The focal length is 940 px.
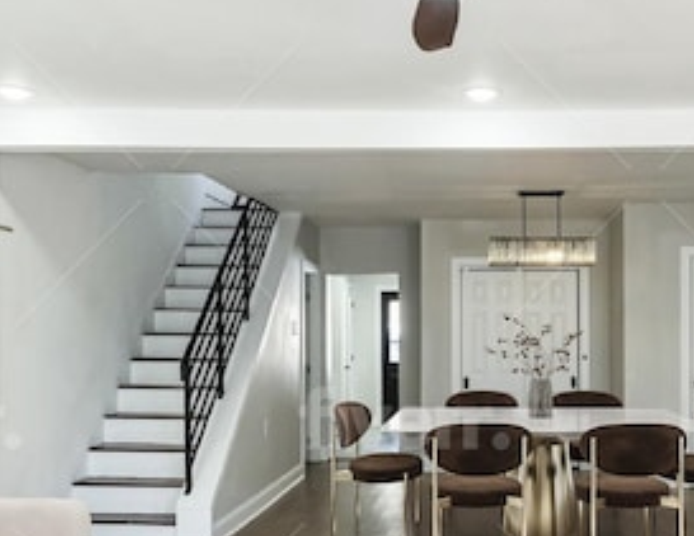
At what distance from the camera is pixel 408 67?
13.3 ft

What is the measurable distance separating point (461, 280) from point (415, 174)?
2.49 meters

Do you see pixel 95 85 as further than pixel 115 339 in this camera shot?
No

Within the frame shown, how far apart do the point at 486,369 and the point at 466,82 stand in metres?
4.70

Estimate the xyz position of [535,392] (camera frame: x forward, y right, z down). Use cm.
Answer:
(578, 119, 79)

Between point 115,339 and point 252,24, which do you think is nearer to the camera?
point 252,24

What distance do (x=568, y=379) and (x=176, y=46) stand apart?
18.4ft

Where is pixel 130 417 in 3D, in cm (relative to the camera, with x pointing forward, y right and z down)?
(650, -142, 101)

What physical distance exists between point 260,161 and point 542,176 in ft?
6.21

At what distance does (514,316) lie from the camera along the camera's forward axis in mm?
8548

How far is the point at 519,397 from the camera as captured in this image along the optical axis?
849 centimetres

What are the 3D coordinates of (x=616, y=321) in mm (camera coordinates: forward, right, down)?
(7863, 2333, 459)

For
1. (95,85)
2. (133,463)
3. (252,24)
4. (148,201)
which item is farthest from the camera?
(148,201)

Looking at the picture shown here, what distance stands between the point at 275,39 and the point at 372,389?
344 inches

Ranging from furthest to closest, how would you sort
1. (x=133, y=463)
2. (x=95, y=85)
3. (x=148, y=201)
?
(x=148, y=201)
(x=133, y=463)
(x=95, y=85)

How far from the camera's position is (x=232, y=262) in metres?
7.75

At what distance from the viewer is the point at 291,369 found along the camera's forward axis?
312 inches

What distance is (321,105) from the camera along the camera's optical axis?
15.5 ft

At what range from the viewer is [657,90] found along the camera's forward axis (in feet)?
13.9

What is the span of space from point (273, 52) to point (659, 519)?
13.3ft

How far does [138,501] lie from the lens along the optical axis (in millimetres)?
5878

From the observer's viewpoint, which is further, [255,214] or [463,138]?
[255,214]

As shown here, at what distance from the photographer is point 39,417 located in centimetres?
553
